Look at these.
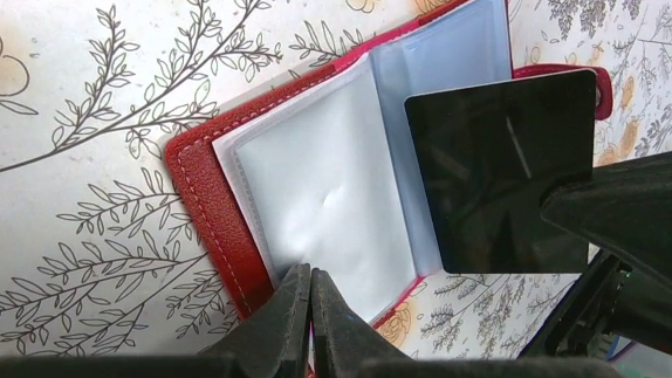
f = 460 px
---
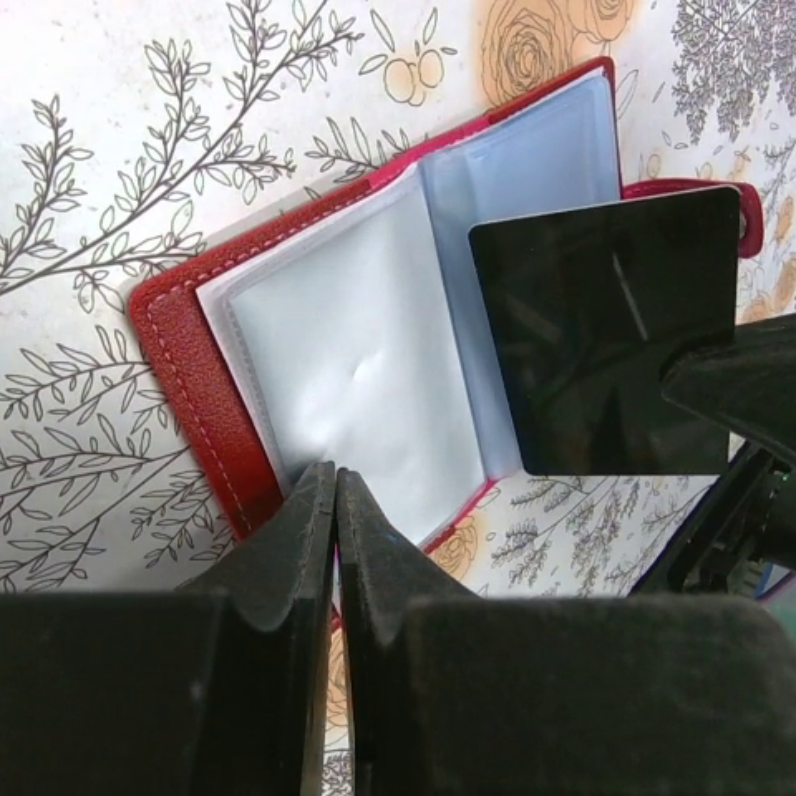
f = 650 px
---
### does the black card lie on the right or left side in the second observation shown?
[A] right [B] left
[A] right

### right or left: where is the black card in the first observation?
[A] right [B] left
[A] right

